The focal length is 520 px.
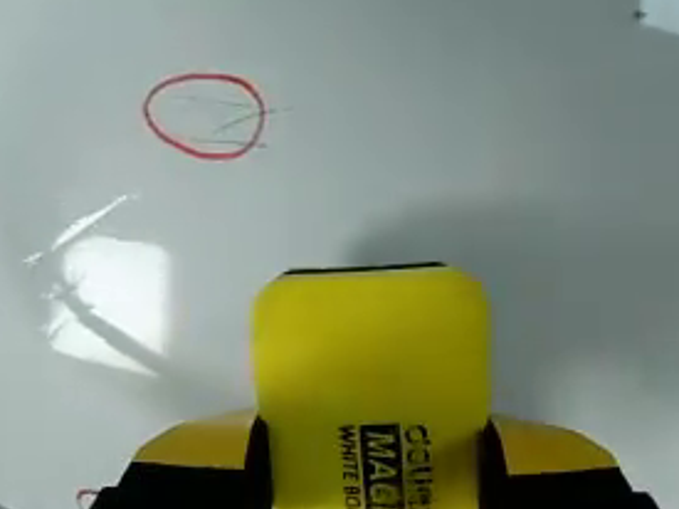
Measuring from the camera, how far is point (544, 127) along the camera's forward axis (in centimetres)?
15.3

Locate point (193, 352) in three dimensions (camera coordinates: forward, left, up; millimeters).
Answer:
(165, 48, -33)

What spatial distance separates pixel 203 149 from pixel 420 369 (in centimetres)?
10.3

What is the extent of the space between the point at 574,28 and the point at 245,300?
0.140 m

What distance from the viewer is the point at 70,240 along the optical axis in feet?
0.542

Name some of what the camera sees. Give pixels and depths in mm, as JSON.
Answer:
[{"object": "eraser", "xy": [371, 357], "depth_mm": 95}]

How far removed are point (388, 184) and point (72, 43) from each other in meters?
0.125

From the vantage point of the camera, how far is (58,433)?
0.172 metres

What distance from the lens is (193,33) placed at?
15.7cm

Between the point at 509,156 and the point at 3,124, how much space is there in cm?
18.3

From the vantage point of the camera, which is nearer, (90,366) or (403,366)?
(403,366)

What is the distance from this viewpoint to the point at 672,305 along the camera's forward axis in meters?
0.155

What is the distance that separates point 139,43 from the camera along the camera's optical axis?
0.520ft

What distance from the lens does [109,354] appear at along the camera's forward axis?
0.550 feet

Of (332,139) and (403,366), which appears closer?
(403,366)

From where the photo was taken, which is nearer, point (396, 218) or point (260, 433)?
point (260, 433)

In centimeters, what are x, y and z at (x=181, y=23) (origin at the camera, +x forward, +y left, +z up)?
(15.7, 5.4, 7.6)

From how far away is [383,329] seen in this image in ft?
0.311
